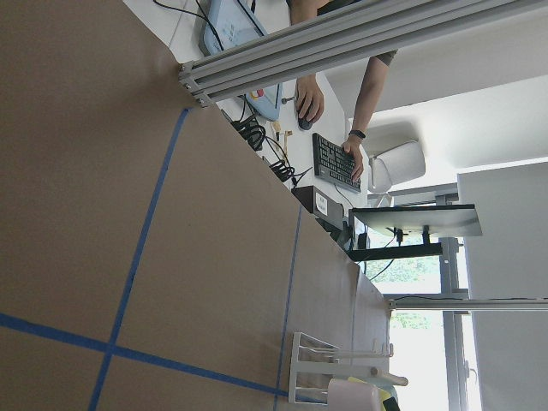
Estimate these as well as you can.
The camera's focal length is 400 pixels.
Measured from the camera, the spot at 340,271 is 109.1 cm away.
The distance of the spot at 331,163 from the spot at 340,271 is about 43.4 cm.
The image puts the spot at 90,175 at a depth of 44.2 cm.
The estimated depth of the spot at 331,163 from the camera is 137.6 cm.
